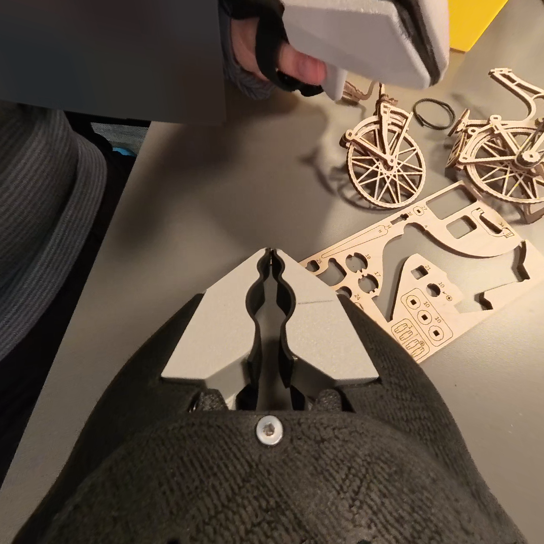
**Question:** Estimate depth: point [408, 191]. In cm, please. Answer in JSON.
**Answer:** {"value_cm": 18.2}

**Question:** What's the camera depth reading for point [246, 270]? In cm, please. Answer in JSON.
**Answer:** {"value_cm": 11.1}

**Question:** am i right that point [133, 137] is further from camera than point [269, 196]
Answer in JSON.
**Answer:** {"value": true}

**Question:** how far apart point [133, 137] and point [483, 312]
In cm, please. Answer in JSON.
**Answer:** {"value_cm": 134.1}

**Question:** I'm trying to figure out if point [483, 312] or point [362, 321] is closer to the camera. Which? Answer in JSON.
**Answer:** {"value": "point [362, 321]"}

